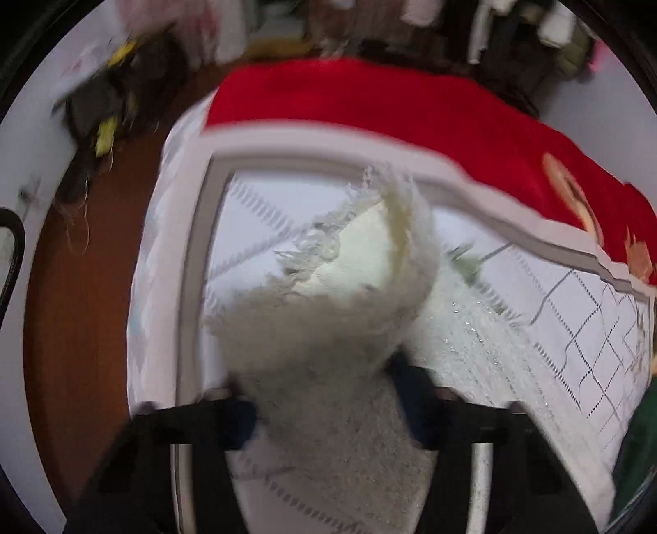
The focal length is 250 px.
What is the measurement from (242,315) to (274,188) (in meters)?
0.053

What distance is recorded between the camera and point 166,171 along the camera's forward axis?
100mm

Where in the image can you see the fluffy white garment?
(349, 328)

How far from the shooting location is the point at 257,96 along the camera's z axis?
0.112 m

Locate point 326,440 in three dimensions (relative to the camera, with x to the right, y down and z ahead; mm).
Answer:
(-2, 60, 78)

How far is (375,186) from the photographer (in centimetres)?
10.1

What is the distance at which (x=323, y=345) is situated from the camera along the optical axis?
0.084 meters

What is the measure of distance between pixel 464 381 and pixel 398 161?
101 millimetres

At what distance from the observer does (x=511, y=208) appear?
10.5 cm

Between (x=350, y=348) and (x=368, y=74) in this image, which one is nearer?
(x=350, y=348)

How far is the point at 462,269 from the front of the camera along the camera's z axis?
95 millimetres

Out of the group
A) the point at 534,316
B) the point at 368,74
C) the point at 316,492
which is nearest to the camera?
the point at 316,492

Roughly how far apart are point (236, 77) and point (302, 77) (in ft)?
0.151

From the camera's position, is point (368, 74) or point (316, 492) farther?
point (368, 74)

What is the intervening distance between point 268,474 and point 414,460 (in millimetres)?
57

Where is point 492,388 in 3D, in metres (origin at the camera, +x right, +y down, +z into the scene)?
(0.068, 0.048, 0.083)

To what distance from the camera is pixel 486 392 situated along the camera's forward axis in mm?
82

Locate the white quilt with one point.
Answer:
(575, 328)

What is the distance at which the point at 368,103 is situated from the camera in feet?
0.372
